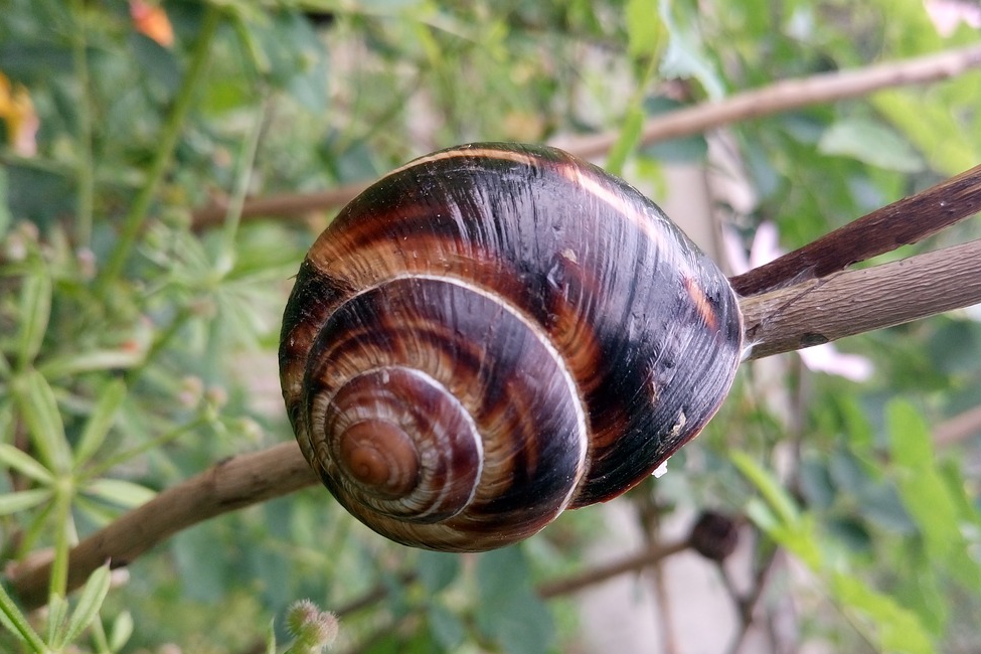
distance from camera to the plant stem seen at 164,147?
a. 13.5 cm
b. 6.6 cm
a
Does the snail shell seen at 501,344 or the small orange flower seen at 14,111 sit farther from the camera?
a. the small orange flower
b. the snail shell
a
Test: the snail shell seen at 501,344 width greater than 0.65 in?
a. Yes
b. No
a
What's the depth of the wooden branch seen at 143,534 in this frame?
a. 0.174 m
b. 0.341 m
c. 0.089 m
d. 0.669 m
c
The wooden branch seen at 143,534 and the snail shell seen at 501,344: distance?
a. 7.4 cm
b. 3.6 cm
b
